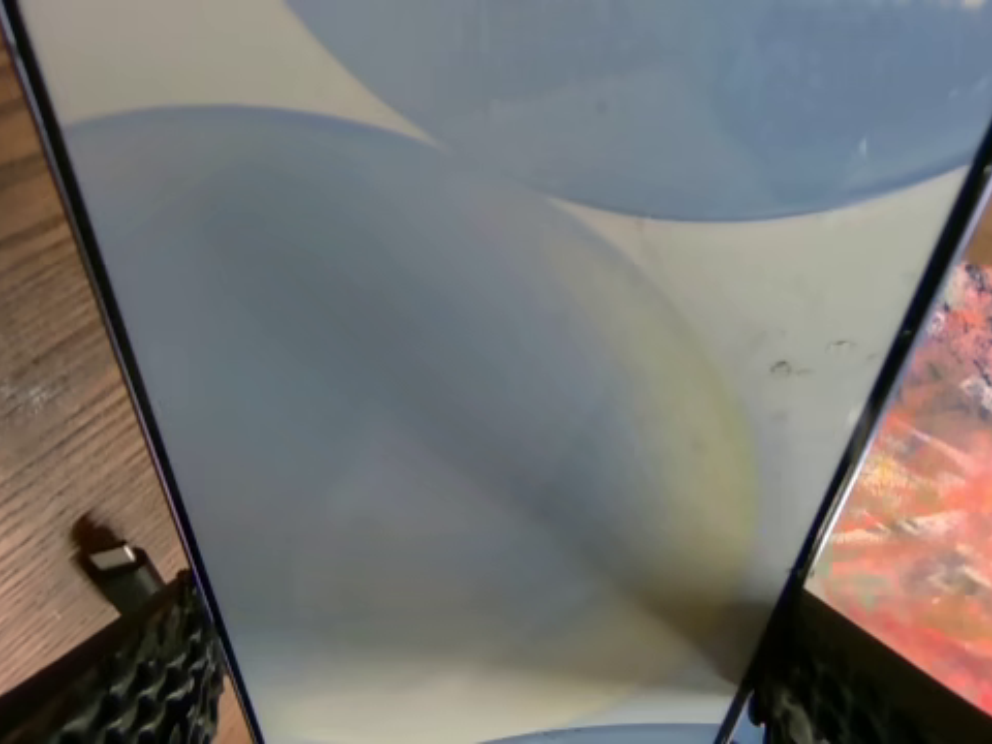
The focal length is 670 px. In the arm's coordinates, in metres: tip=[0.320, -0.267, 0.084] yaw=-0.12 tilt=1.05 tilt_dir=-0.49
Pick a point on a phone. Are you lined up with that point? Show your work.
Phone: pixel (517, 246)
Where the gripper would land, going straight down: (497, 610)
Gap right in the image: about 0.004 m
Gap up in the image: about 0.059 m
Image right, in the arm's axes = (cos(yaw), sin(yaw)) = (cos(-0.12), sin(-0.12)) = (0.993, -0.120)
Image up, in the arm's axes = (-sin(yaw), cos(yaw)) = (0.120, 0.993)
Move = gap right * image right + gap up * image up = 0.004 * (0.993, -0.120) + 0.059 * (0.120, 0.993) = (0.011, 0.058) m
Target = tip + move = (0.320, -0.267) + (0.011, 0.058) = (0.331, -0.209) m
Length of the move = sqrt(0.011^2 + 0.058^2) = 0.059 m
Lined up (within 0.02 m)? 0.059 >= 0.02, so no
